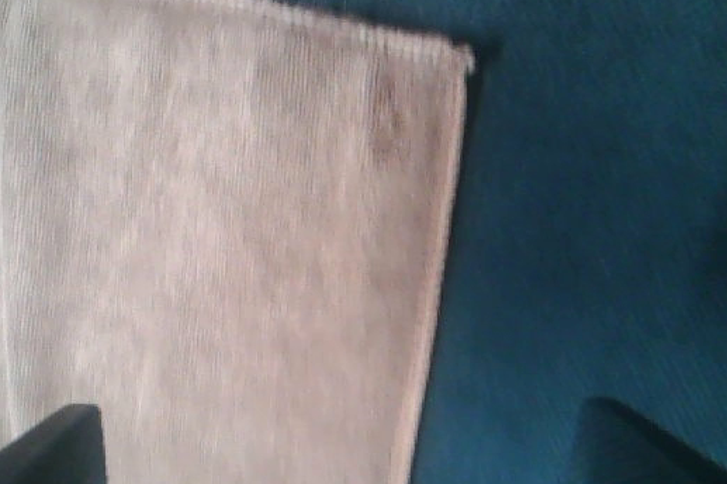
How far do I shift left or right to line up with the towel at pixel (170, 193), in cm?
Roughly 4.8 centimeters left.

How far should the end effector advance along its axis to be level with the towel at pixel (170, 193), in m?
0.110 meters in the pointing direction.

